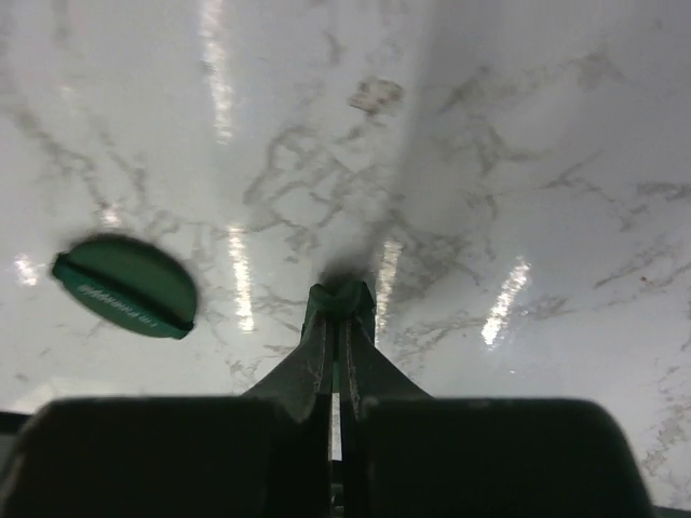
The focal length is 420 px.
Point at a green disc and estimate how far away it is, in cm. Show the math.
Location: (121, 277)
Endpoints: (68, 252), (194, 315)
Apparent size = sqrt((194 - 68)^2 + (315 - 252)^2) = 141 px
True size: about 4.9 cm
Depth = focal length * true size / apparent size = 420 * 4.9 / 141 = 14.6 cm
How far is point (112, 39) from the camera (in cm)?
10.2
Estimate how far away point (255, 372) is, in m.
0.201
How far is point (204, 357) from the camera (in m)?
0.197
